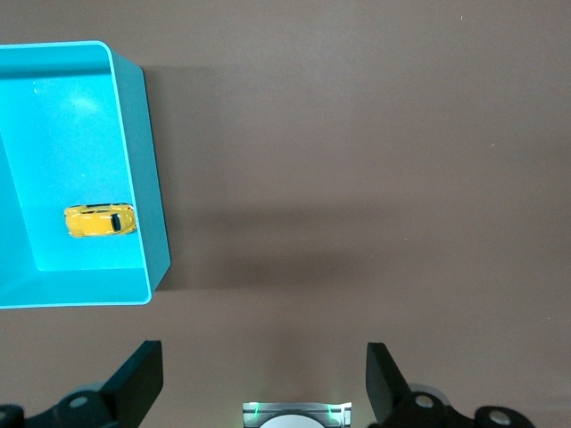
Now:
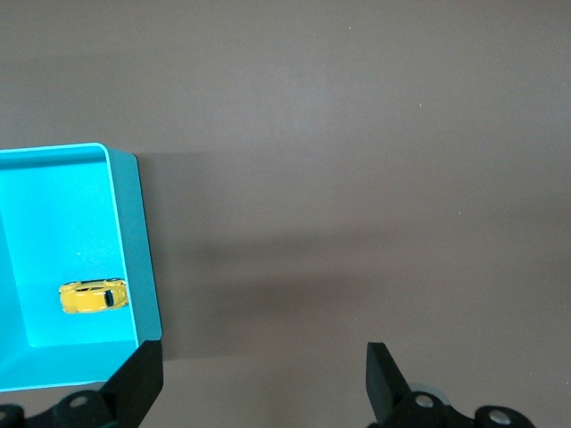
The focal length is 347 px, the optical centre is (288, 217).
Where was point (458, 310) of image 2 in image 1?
[479, 253]
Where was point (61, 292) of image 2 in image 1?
[66, 214]
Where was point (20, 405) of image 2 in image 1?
[32, 326]
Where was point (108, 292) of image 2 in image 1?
[114, 215]
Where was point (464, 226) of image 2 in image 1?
[496, 163]
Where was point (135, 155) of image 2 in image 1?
[141, 68]
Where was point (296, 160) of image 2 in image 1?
[319, 80]
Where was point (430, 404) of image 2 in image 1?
on the gripper
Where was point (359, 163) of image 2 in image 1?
[387, 86]
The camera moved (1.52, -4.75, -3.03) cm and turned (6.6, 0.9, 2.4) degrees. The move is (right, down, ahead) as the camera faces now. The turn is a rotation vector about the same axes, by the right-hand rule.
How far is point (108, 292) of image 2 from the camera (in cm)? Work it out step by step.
Match in image 1: (114, 215)
Lens distortion: small
With the camera's turn undone = (114, 215) rotated by (-6.6, -0.9, -2.4) degrees = (107, 263)
Disparity in y = 263 - 292 = -29 px
Pixels from centre = 263 - 217 = 46 px
Depth = (focal length * move down - pixels from centre * move ahead) / disparity = (347 * (-4.75) - 46 * (-3.03)) / (-29) = (-1648.25 - (-139.38)) / (-29) = -1508.87 / (-29) = 52.0 cm
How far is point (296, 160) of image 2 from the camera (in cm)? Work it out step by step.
Match in image 1: (319, 80)
Lens distortion: small
With the camera's turn undone = (319, 80) rotated by (-6.6, -0.9, -2.4) degrees = (308, 123)
Disparity in y = 123 - 160 = -37 px
Pixels from centre = 123 - 217 = -94 px
Depth = (focal length * move down - pixels from centre * move ahead) / disparity = (347 * (-4.75) - (-94) * (-3.03)) / (-37) = (-1648.25 - 284.82) / (-37) = -1933.07 / (-37) = 52.2 cm
